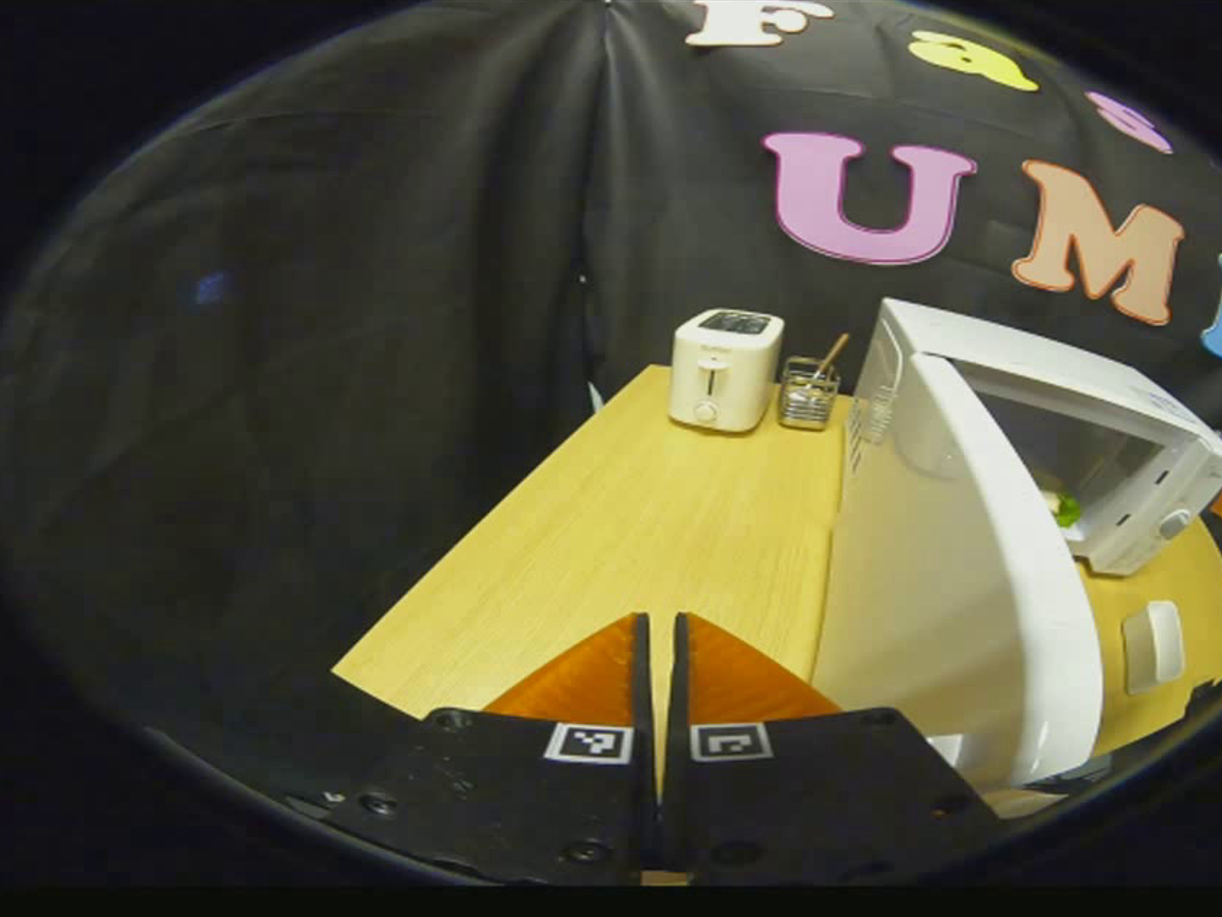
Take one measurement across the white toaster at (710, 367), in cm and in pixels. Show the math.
Physical size: about 13.2 cm
Edge pixels: (672, 361), (774, 377)
Size in pixels = sqrt((774 - 672)^2 + (377 - 361)^2) = 103 px
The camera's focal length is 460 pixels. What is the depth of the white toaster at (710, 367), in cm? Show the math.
Distance from the camera = focal length * physical size / size in pixels = 460 * 13.2 / 103 = 59.0 cm
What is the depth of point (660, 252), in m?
0.692
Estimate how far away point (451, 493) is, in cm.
58.7
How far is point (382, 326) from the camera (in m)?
0.419
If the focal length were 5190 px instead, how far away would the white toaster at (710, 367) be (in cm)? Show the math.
Distance from the camera = focal length * physical size / size in pixels = 5190 * 13.2 / 103 = 665.1 cm
